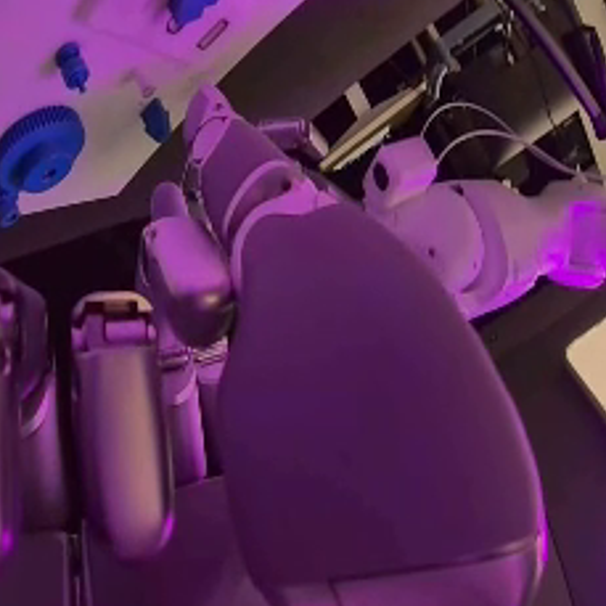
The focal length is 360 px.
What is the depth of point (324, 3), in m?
0.293
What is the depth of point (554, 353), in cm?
185.0
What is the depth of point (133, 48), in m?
0.189
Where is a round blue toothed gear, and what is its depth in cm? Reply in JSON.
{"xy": [41, 146], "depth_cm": 18.0}
